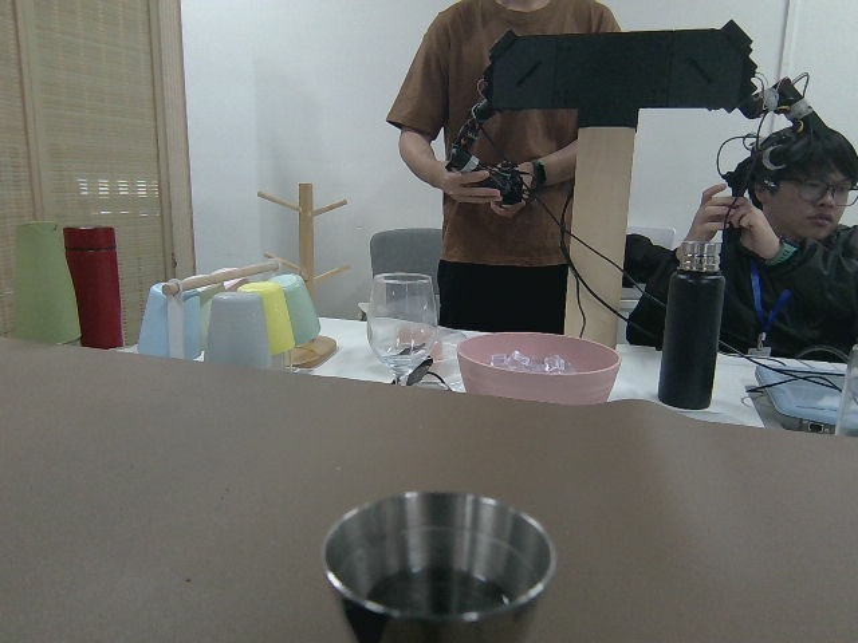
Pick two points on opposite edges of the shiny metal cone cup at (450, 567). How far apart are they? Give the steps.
True size ≈ 4.5 cm
Opposite edges: (326, 567), (554, 567)
Size in the image = 554 − 326 = 228 px
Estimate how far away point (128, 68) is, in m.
1.746
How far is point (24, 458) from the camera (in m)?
0.420
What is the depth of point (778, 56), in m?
2.206
